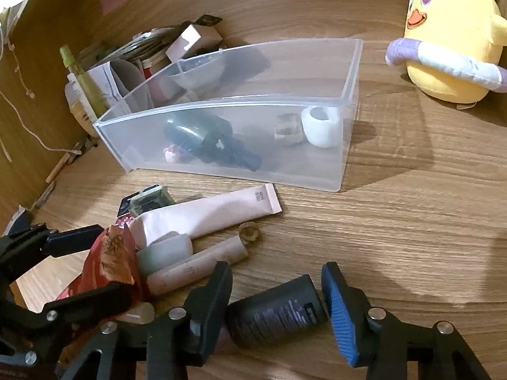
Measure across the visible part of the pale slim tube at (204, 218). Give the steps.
Real size ≈ 2.6 cm
Endpoints: (200, 198), (208, 233)
Size in the image = √((208 − 200)² + (233 − 198)²) = 36 px
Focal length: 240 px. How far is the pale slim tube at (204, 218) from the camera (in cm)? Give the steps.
Depth = focal length × real size ÷ size in the image = 240 × 2.6 ÷ 36 = 17.3 cm
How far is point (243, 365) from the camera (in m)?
0.106
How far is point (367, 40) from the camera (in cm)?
28.1
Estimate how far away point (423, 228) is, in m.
0.132
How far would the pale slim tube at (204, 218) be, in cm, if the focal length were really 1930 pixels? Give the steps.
Depth = focal length × real size ÷ size in the image = 1930 × 2.6 ÷ 36 = 139.4 cm
